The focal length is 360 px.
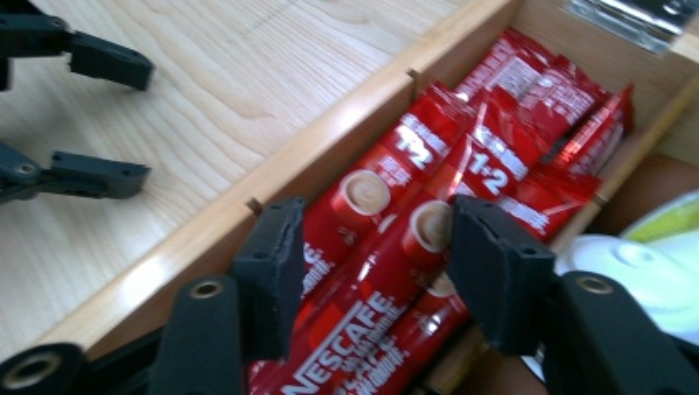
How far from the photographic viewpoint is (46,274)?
0.176 metres

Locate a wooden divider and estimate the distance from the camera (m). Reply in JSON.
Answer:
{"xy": [577, 218], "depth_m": 0.099}

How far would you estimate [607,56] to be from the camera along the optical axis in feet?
0.446

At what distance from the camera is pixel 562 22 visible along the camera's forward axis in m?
0.140

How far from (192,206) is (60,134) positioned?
0.105 metres

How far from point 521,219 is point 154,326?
0.104m

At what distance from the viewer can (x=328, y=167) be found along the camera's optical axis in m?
0.117

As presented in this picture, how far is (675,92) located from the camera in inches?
4.97

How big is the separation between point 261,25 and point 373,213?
0.193m

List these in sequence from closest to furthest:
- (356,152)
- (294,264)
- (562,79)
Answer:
(294,264) < (356,152) < (562,79)

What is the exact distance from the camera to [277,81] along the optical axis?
0.222 meters

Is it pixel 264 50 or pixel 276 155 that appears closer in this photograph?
pixel 276 155

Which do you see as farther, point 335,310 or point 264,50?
point 264,50

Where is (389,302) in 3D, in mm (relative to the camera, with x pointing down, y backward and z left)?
(29, -99, -11)

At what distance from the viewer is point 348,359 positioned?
0.323 ft

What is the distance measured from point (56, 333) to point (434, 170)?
0.375 ft

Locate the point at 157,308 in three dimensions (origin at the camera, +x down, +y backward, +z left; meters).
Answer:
(0.031, -0.099, 0.053)

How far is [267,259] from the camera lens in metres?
0.066
